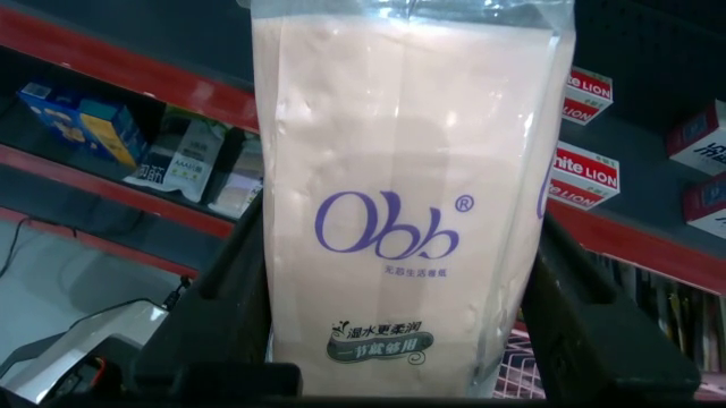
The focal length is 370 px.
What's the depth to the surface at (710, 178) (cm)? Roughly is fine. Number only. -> 44
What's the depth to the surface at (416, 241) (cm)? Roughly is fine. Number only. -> 8
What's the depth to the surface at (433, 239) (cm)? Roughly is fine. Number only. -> 8
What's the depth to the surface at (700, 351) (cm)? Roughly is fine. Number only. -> 86
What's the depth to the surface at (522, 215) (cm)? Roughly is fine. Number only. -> 8
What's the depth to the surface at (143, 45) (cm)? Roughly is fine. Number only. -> 37
